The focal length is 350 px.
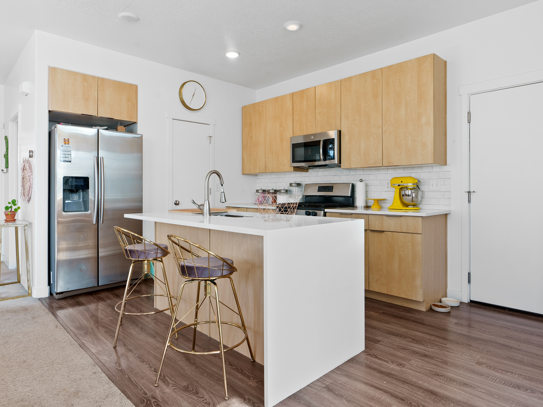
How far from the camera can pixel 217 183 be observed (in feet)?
17.0

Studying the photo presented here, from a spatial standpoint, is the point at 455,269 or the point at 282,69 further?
the point at 282,69

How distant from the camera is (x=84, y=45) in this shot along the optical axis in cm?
377

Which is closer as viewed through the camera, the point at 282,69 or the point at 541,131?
the point at 541,131

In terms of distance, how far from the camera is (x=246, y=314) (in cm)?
224

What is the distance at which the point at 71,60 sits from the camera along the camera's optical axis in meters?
3.68

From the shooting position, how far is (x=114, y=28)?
11.2 ft

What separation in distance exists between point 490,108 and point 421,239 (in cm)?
138

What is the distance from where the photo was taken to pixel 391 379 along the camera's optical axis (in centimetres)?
202

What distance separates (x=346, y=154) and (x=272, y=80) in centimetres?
187

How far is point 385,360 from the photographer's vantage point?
2.25 meters

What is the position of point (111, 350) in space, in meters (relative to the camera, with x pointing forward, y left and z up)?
(2.34, 1.09, -1.00)

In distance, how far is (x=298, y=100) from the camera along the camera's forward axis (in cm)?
461

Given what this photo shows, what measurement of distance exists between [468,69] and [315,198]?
7.19 feet

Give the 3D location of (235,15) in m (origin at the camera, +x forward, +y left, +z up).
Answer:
(3.20, 0.33, 1.73)

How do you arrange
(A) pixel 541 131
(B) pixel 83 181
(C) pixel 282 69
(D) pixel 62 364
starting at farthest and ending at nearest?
(C) pixel 282 69, (B) pixel 83 181, (A) pixel 541 131, (D) pixel 62 364

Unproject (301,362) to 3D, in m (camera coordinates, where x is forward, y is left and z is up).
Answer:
(1.91, -0.16, -0.87)

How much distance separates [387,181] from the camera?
404 centimetres

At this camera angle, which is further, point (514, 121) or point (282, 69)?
point (282, 69)

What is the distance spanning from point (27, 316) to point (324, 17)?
379 cm

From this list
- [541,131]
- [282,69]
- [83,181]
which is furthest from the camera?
[282,69]

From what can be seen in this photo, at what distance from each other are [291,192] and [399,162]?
1813 mm

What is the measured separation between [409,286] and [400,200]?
86cm
